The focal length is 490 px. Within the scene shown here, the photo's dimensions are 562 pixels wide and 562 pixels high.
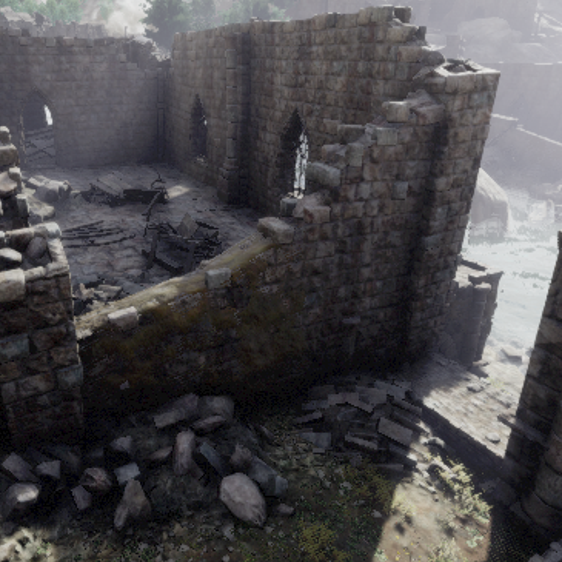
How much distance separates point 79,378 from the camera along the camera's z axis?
8.66 metres

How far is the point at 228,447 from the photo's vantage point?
994cm

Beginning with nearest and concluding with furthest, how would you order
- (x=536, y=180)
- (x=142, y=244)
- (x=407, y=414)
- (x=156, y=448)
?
(x=156, y=448) → (x=407, y=414) → (x=142, y=244) → (x=536, y=180)

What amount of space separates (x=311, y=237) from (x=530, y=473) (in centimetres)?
613

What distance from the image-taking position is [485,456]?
36.8 feet

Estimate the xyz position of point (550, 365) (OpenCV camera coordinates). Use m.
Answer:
(4.63, 1.45, 9.39)

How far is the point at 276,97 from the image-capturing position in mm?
17118

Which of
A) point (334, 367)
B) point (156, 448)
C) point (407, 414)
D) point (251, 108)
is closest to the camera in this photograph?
point (156, 448)

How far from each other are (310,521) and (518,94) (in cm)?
5202

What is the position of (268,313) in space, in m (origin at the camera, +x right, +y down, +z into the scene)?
(-0.33, 0.70, 11.04)

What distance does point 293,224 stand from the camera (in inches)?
427

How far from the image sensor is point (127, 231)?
1685 cm

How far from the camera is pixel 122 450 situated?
908cm

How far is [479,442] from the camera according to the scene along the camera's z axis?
36.9ft

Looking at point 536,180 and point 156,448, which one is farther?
point 536,180

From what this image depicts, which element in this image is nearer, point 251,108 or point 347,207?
point 347,207

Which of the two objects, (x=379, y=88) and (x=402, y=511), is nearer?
(x=402, y=511)

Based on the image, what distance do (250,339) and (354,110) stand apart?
731 cm

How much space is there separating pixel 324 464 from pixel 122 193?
14333mm

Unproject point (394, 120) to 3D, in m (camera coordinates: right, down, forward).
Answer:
(2.37, -3.44, 10.73)

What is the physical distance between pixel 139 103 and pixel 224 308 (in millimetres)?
20223

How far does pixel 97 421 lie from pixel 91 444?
1.48 ft

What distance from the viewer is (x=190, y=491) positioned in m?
8.91
